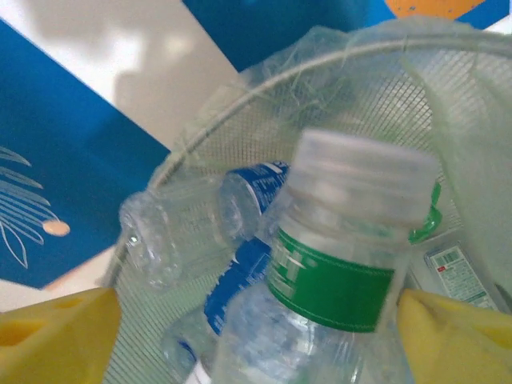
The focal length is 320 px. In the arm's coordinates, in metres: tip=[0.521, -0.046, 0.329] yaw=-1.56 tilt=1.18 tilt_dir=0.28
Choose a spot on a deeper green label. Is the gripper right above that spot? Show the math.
Deeper green label: at (340, 294)
Where the gripper would land: (293, 321)
Offset right in the picture ≈ 0.017 m
Offset up in the picture ≈ 0.007 m
Picture right, in the arm's axes = (cos(yaw), sin(yaw)) = (cos(-1.56), sin(-1.56)) = (0.011, -1.000)
Picture up, in the arm's axes = (-sin(yaw), cos(yaw)) = (1.000, 0.011)
Move = offset right · picture right + offset up · picture up = 0.017 · (0.011, -1.000) + 0.007 · (1.000, 0.011) = (0.007, -0.017) m
Goal = tip + move = (0.521, -0.046) + (0.007, -0.017) = (0.528, -0.063) m
Length of the move = √(0.007² + (-0.017)²) = 0.018 m
Lined up (within 0.02 m)? 0.018 < 0.02, so yes
